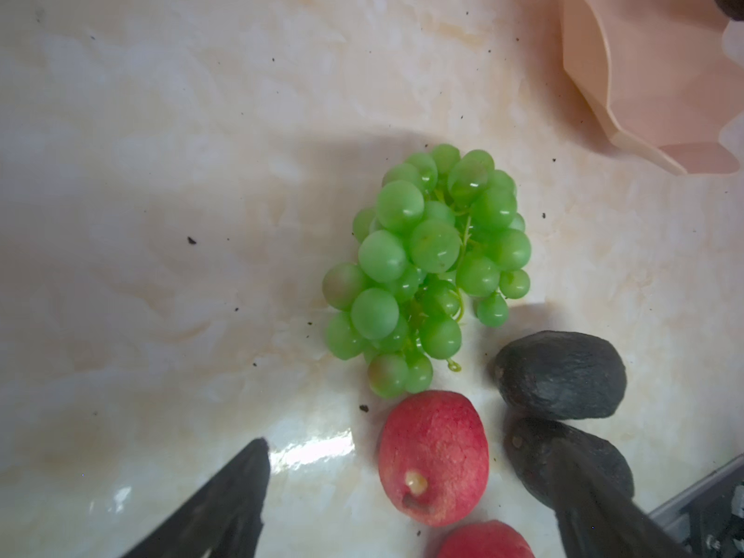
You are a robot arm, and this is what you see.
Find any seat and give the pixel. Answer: I can't spot any seat.
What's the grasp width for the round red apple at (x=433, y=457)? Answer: It's about 2.0 inches across.
